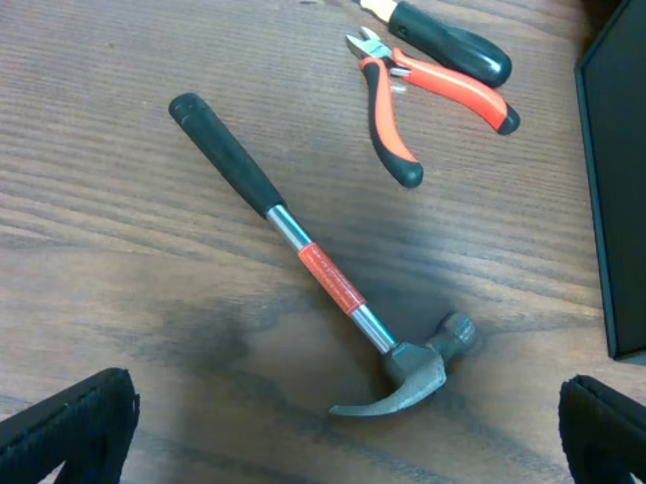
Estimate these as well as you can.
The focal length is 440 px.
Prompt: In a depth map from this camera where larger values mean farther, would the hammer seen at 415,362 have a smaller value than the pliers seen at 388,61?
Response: Yes.

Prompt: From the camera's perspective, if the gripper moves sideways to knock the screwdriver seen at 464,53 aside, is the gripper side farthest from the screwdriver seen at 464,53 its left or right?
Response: Left.

